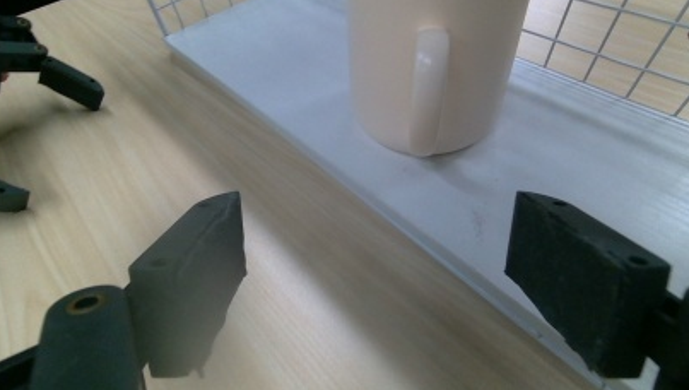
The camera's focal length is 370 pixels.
[request] What is the distance between the camera and the surface at (151, 47)?
[reply] about 33.7 cm
[request] What depth would a depth sensor at the camera report for the surface at (527, 47)?
[reply] about 28.7 cm
[request] How far away does the surface at (457, 40) sit from the point where this was shot?
[reply] about 14.9 cm
[request] depth from camera for the surface at (618, 218)
[reply] about 16.9 cm
[request] What's the camera depth reading for the surface at (385, 226)?
[reply] about 19.5 cm
[request] Report the depth value at the surface at (359, 296).
[reply] about 17.2 cm
